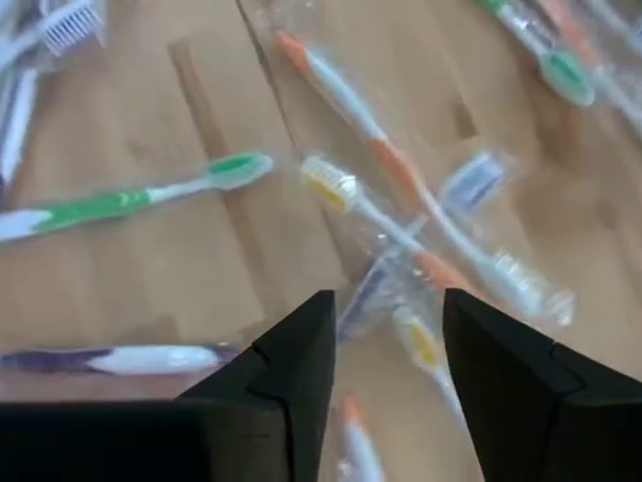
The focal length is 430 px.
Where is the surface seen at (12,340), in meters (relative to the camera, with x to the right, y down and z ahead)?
(-0.153, 0.050, 0.228)

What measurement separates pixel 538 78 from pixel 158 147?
0.193m

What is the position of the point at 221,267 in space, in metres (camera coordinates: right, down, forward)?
(-0.048, 0.013, 0.217)

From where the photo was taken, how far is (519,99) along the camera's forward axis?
0.205 m

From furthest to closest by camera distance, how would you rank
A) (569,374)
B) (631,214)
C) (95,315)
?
(95,315), (631,214), (569,374)

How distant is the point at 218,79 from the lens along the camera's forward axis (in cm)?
22.8

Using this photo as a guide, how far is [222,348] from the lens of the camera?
213 mm

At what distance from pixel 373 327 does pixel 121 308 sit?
0.409 ft

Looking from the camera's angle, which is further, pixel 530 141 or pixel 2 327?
pixel 2 327

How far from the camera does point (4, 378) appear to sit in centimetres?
22.5

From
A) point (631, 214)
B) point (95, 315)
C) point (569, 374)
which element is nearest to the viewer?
point (569, 374)

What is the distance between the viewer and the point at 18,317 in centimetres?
22.9

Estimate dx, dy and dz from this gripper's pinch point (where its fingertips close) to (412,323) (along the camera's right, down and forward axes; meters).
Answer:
(0.021, 0.018, 0.080)

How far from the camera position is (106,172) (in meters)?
0.230

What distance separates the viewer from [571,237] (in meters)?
0.196

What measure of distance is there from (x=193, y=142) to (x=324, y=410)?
6.78 inches

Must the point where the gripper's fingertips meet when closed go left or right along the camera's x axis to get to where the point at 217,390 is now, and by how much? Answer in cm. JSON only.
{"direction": "left", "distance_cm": 3.4}

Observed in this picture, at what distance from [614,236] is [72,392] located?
270 mm

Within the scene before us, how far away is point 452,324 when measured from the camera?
9.7 cm

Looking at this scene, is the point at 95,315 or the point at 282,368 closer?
the point at 282,368

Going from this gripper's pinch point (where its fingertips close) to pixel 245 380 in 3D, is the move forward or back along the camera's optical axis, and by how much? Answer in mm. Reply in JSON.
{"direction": "back", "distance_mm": 44}

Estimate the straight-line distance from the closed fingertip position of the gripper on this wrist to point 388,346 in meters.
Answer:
0.098

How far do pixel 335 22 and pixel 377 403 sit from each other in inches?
7.49

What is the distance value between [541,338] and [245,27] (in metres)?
0.216

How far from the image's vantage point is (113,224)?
227 mm

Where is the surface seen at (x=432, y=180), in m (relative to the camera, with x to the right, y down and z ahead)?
(0.054, -0.030, 0.207)

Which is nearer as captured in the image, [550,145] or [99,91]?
[550,145]
